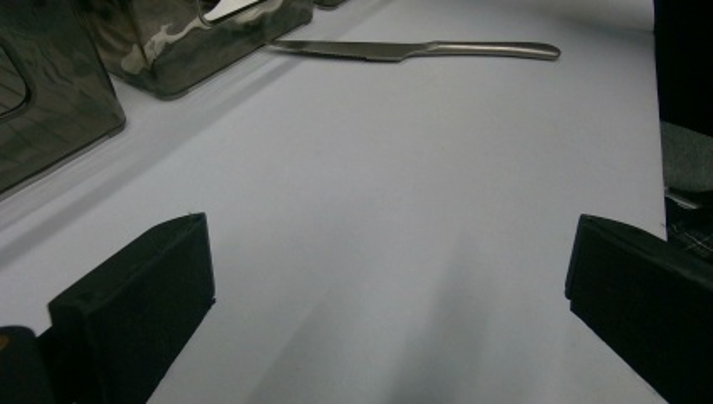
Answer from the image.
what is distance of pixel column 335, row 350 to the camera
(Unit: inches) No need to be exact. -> Roughly 5 inches.
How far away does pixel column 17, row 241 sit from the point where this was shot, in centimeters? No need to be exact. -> Pixel column 17, row 241 sits about 14 centimeters away.
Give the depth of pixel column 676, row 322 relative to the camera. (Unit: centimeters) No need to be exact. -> It's 6 centimeters away.
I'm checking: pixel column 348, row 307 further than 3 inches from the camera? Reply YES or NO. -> YES
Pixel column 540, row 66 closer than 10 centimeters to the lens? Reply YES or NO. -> NO
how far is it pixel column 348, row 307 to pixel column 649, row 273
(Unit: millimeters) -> 97 millimeters
